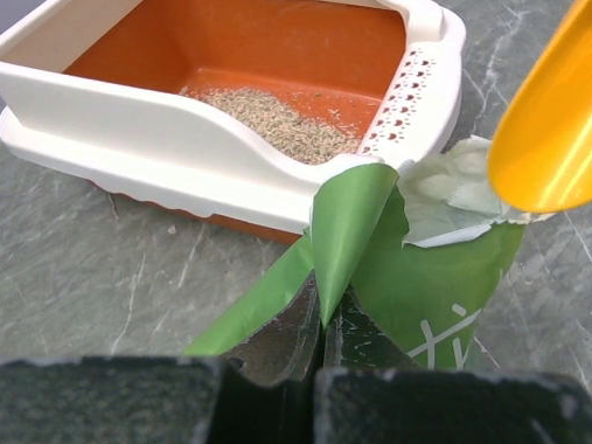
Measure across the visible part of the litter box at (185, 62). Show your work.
Real span ≈ 37.6 cm
Opposite edges: (27, 16), (447, 138)
Span in the image = √((447 − 27)² + (138 − 16)²) = 437 px
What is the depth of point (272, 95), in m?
0.56
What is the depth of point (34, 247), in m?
0.46
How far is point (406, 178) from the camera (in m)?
0.20
